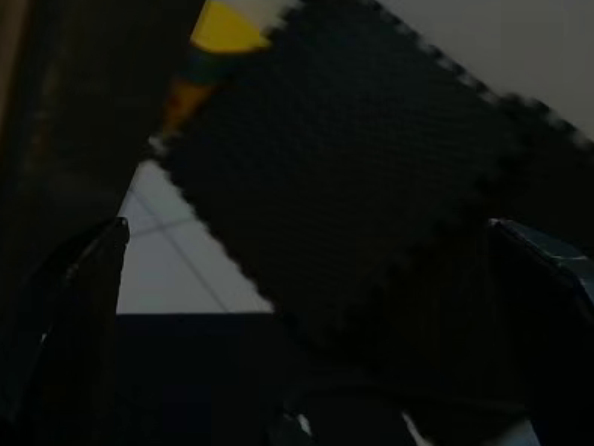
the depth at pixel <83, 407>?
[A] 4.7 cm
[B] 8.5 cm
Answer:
B
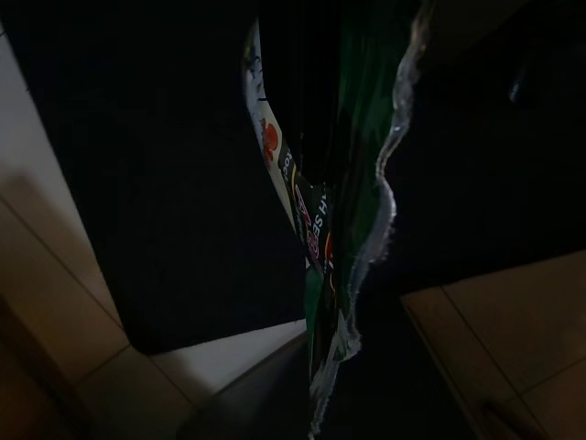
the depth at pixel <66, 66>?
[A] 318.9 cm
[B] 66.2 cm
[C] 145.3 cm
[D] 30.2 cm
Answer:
B
